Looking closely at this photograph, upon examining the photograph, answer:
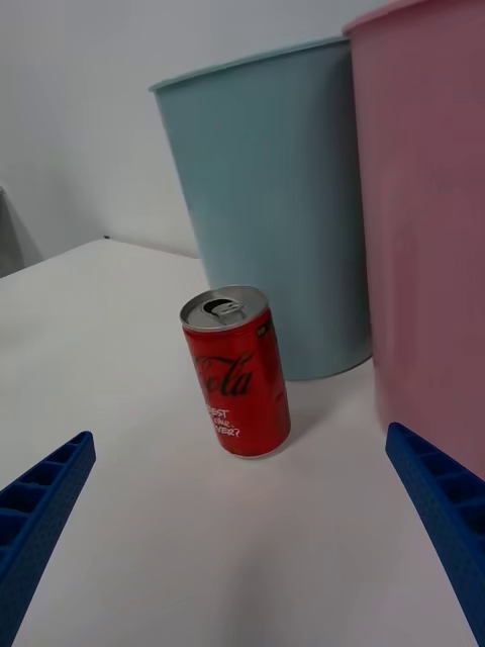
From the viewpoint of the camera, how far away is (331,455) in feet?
0.82

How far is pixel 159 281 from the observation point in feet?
1.87

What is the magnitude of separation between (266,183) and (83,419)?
24.0 centimetres

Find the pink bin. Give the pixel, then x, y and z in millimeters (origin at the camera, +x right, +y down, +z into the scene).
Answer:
(430, 222), at (76, -41, 157)

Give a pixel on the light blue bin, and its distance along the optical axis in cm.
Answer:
[273, 202], 24.5 cm

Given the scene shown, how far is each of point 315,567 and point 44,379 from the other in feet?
1.04

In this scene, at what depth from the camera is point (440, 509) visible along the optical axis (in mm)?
99

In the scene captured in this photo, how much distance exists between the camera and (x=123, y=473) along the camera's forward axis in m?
0.27

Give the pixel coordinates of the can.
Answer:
(235, 370)

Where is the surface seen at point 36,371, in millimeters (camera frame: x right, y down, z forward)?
(-213, 47, 417)

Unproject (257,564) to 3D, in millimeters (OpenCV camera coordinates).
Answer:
(10, 122, 202)

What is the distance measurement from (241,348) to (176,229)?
46.0 cm

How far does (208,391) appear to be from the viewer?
9.31 inches

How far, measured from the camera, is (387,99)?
0.15 metres

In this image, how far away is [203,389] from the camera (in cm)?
24.2

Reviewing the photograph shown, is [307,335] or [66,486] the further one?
[307,335]

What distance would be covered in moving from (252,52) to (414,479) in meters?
0.41

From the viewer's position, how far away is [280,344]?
302 mm

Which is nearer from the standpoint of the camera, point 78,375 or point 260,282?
point 260,282

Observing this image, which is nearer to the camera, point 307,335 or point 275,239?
point 275,239
